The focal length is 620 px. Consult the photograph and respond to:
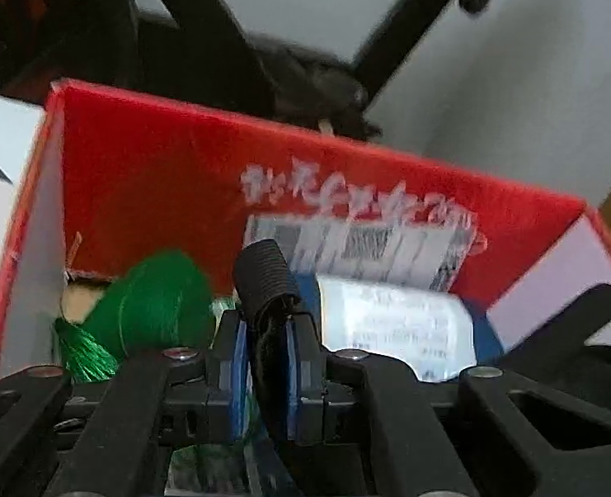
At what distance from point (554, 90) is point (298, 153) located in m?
0.790

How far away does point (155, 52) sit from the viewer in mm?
857

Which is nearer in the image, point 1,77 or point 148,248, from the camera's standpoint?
point 148,248

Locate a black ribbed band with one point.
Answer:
(266,284)

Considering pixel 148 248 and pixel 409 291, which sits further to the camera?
pixel 409 291

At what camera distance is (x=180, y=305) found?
0.271 meters

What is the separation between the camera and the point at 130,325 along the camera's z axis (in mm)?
260

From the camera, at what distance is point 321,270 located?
33.9cm

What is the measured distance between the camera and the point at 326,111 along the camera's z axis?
715 millimetres

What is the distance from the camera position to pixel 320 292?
31.8 cm

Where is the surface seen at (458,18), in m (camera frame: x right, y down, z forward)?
(0.308, -0.446, 1.134)

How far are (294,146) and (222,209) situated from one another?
0.049m

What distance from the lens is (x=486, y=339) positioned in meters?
0.340

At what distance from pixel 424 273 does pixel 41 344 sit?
0.218m

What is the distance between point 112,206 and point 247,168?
0.069 m

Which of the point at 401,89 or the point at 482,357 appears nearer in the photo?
the point at 482,357

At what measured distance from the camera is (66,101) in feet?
0.808

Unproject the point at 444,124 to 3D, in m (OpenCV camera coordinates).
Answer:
(0.299, -0.261, 1.282)
